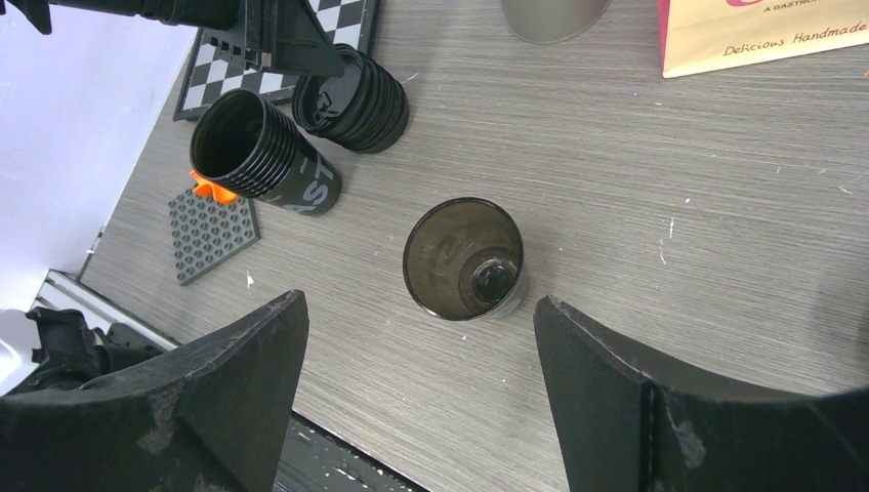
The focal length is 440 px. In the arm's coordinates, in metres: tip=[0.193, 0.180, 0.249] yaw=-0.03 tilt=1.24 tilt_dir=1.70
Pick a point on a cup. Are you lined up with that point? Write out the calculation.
Cup: pixel (465, 276)
Spot straight below the gripper: (546, 363)
Offset right in the picture ≈ -0.059 m
Offset up in the picture ≈ 0.074 m
Picture right, in the arm's axes = (cos(yaw), sin(yaw)) = (cos(-0.03), sin(-0.03)) = (1.000, -0.030)
Picture up, in the arm's axes = (-sin(yaw), cos(yaw)) = (0.030, 1.000)
Move = offset right × picture right + offset up × picture up = -0.059 × (1.000, -0.030) + 0.074 × (0.030, 1.000) = (-0.057, 0.076) m
Target = tip + move = (0.193, 0.180) + (-0.057, 0.076) = (0.136, 0.256) m
Length of the move = √((-0.057)² + 0.076²) = 0.095 m
Lined up (within 0.02 m)? 0.095 ≥ 0.02, so no
